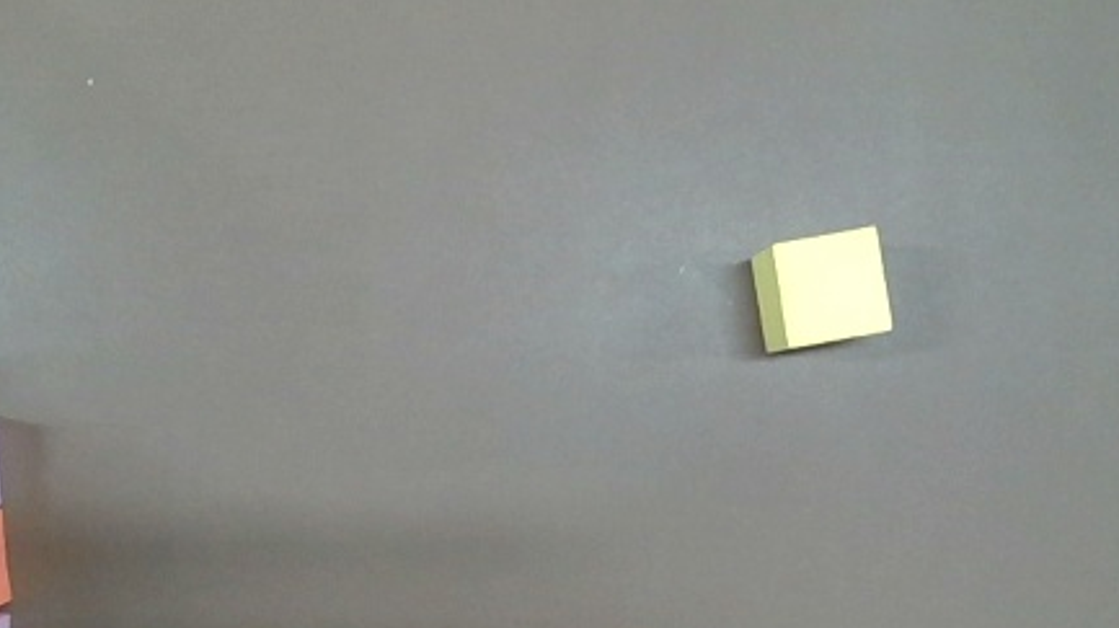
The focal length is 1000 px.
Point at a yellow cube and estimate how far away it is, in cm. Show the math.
Position in the image: (820, 288)
Opposite edges: (757, 300), (882, 279)
Span in the image = sqrt((882 - 757)**2 + (300 - 279)**2) = 127 px
True span ~ 7.2 cm
Depth = focal length * true span / span in the image = 1000 * 7.2 / 127 = 56.7 cm
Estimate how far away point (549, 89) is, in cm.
61.1
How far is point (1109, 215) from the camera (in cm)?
60.4
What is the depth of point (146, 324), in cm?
63.4
